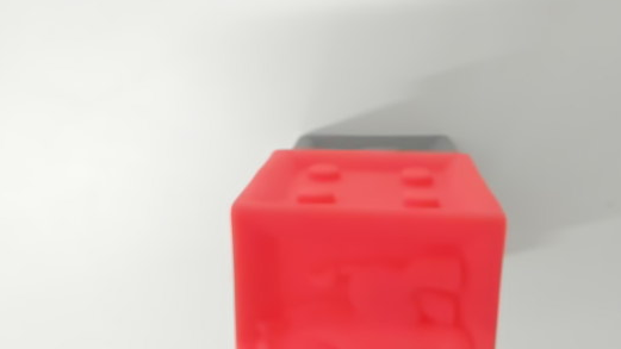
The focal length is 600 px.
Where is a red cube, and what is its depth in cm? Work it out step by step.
Pixel: (367, 250)
Endpoints: (236, 293), (497, 298)
Apparent span = sqrt((497 - 236)^2 + (298 - 293)^2) = 261 px
True span: about 5.3 cm
Depth = focal length * true span / apparent span = 600 * 5.3 / 261 = 12.2 cm
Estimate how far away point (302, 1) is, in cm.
20.8
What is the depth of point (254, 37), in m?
0.212
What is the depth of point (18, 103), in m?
0.218
